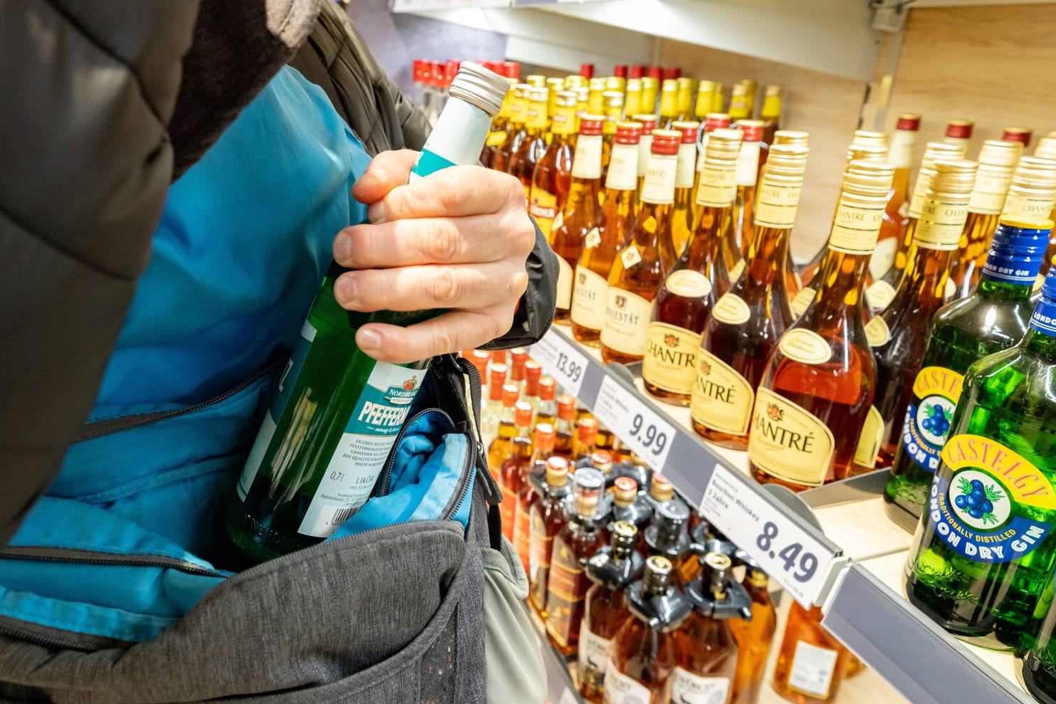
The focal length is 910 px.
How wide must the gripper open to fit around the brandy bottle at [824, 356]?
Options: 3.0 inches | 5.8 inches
3.0 inches
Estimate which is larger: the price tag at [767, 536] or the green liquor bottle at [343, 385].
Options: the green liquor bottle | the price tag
the green liquor bottle
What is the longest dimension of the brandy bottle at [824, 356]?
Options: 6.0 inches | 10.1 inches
10.1 inches
